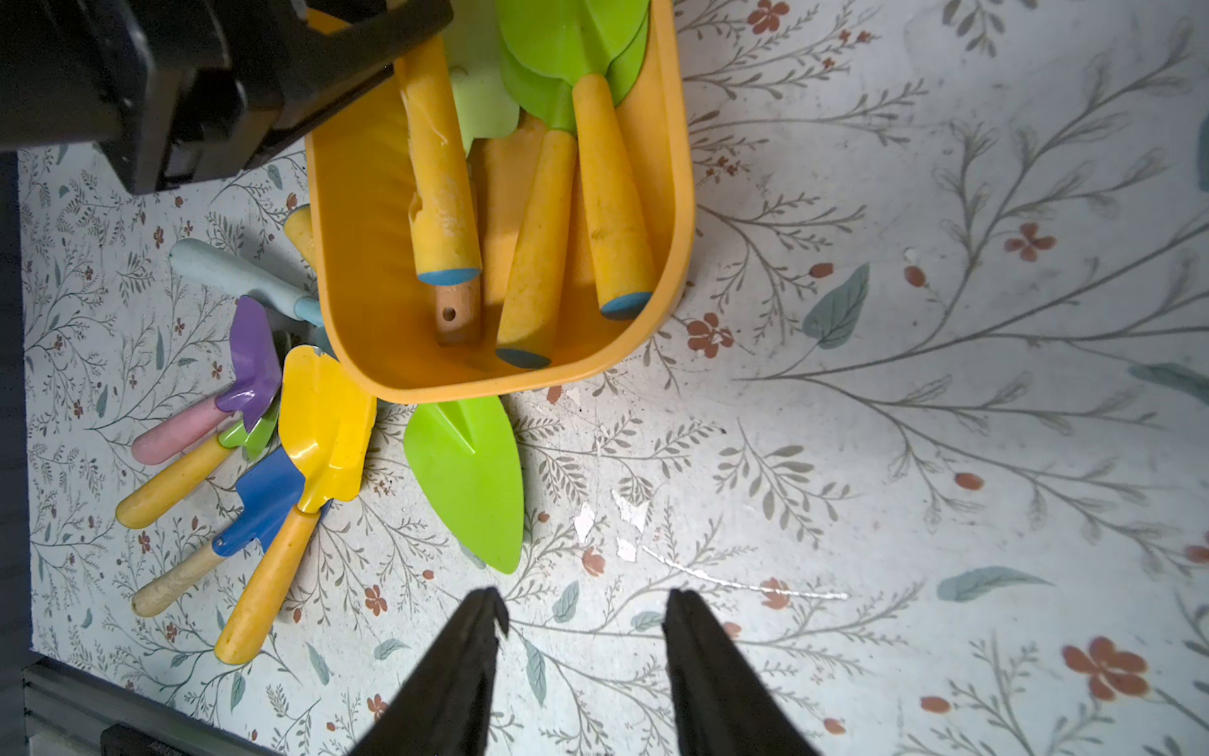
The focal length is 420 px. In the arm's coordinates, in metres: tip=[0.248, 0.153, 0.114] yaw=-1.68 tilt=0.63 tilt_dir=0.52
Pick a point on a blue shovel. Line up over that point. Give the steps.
Blue shovel: pixel (271, 484)
Where the gripper would land: (681, 497)
Offset right in the picture ≈ -0.290 m
Offset up in the picture ≈ -0.020 m, after correcting for the viewing angle (in raw pixels, the point is above the landing spot)
Picture right, in the arm's axes = (cos(yaw), sin(yaw)) = (cos(-1.68), sin(-1.68)) = (-0.109, -0.994)
Picture up, in the arm's axes = (-sin(yaw), cos(yaw)) = (0.994, -0.109)
Move = offset right × picture right + offset up × picture up = -0.290 × (-0.109, -0.994) + (-0.020) × (0.994, -0.109) = (0.012, 0.290) m
New position = tip + move = (0.248, 0.153) + (0.012, 0.290) = (0.260, 0.443) m
Distance to move = √(0.012² + 0.290²) = 0.290 m
Lined up before the move (within 0.02 m)? 0.290 ≥ 0.02, so no
